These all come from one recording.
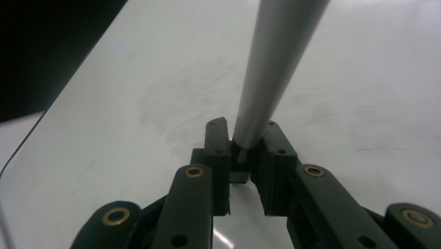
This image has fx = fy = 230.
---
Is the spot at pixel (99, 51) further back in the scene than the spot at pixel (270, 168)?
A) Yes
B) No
A
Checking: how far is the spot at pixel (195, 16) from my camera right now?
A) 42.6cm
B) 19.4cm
B
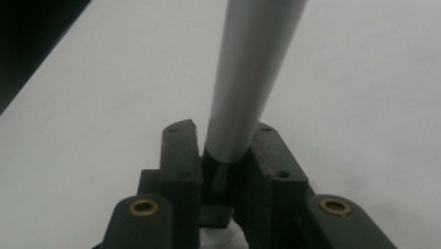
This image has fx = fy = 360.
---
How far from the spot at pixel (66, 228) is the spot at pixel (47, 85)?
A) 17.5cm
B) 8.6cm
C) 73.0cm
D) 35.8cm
B
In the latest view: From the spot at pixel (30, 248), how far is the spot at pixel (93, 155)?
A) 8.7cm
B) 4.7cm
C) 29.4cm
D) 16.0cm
B
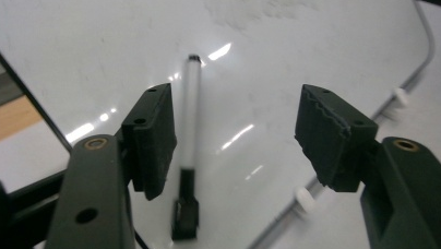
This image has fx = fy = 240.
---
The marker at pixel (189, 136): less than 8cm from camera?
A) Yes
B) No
B
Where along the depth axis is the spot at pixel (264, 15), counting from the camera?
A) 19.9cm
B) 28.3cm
A
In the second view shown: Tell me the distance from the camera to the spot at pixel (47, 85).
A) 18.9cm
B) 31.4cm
A
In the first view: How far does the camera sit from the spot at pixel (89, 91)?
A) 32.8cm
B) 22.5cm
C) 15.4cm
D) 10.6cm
B
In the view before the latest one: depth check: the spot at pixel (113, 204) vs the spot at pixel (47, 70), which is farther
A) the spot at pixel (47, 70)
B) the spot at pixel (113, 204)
A
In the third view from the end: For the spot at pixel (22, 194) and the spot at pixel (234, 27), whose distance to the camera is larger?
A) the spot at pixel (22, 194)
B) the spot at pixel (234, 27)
A
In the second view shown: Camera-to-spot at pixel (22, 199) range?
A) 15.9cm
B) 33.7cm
A
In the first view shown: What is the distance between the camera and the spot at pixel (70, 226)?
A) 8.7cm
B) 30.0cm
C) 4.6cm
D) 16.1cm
D
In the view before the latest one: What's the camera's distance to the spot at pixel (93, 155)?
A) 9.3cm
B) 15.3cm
B
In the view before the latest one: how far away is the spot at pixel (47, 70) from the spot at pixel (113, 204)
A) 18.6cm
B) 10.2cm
B
